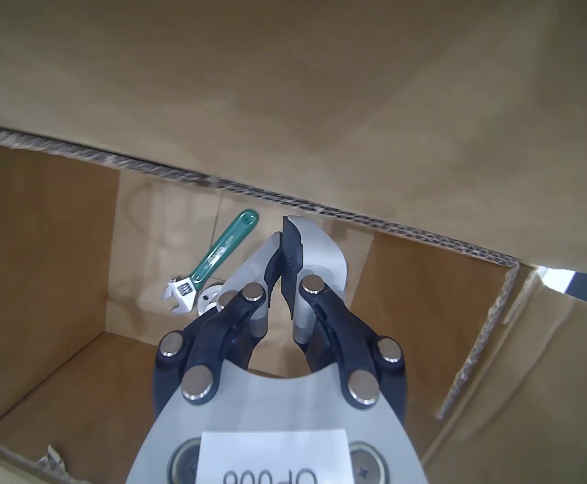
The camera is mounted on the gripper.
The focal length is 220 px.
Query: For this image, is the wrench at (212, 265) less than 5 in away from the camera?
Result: no
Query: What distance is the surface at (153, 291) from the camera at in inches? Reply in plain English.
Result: About 10.5 in.
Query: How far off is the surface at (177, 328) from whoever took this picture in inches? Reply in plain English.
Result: Maybe 10.8 in.
